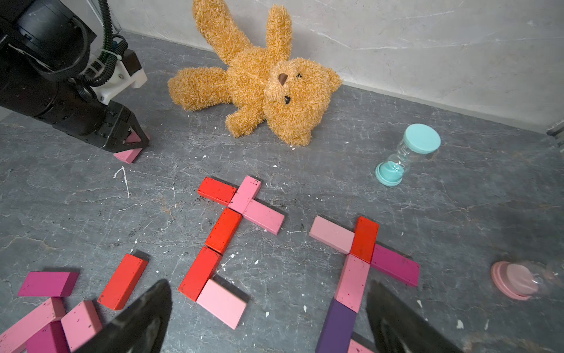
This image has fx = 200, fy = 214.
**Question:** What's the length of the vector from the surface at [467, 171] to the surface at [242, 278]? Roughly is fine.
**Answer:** The vector from the surface at [467, 171] to the surface at [242, 278] has a length of 0.42 m.

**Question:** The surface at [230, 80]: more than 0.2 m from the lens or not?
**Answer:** yes

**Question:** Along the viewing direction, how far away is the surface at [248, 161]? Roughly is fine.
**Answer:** Measured from the camera, the surface at [248, 161] is 0.37 m away.

